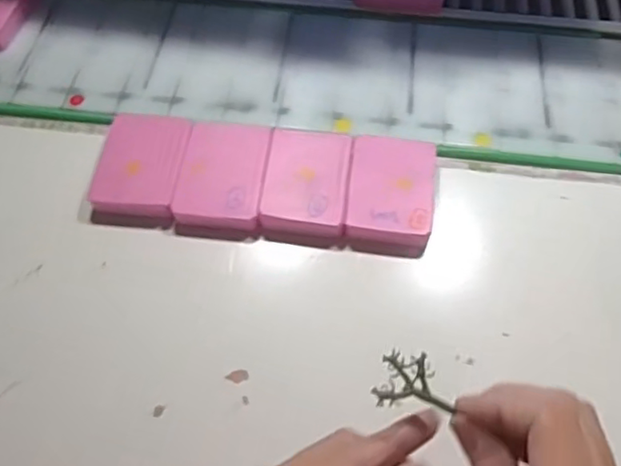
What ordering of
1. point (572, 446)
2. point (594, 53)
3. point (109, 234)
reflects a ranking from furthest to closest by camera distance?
point (594, 53) > point (109, 234) > point (572, 446)

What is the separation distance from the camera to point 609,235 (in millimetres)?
404

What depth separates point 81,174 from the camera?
410 millimetres

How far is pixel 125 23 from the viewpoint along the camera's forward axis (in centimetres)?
46.6

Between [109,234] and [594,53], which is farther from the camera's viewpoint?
[594,53]

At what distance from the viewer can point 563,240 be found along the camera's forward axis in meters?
0.410

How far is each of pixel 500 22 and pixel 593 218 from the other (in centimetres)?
17.0

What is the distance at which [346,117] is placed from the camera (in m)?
0.420

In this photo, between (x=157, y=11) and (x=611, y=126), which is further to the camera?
(x=157, y=11)

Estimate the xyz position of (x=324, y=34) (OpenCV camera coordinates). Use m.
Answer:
(0.011, -0.153, 0.453)

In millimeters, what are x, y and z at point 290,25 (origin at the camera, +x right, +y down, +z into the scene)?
(-16, -162, 459)

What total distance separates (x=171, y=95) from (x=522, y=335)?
0.948 ft

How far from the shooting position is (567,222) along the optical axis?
0.407m

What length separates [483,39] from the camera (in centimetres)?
45.2

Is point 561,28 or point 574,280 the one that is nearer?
point 574,280

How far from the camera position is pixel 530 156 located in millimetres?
409

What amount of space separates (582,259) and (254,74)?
257mm

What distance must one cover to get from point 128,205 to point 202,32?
0.507ft

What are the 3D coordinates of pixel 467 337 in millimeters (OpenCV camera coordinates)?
(104, 65, 421)

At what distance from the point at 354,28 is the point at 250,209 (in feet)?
0.573

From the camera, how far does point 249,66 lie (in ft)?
1.441

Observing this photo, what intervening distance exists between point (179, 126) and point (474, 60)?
22.1 centimetres

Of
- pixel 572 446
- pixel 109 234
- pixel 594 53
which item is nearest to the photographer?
pixel 572 446
